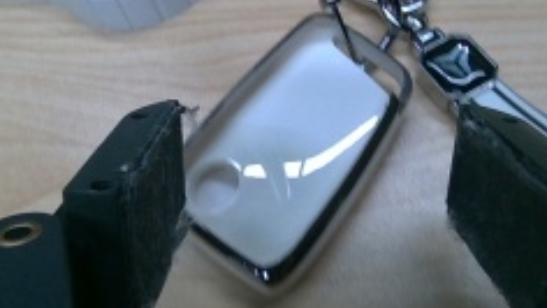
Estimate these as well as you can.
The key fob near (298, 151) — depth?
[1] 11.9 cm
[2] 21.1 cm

1

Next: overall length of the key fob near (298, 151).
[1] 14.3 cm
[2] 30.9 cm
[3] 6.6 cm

3

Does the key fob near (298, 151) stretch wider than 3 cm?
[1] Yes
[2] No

1

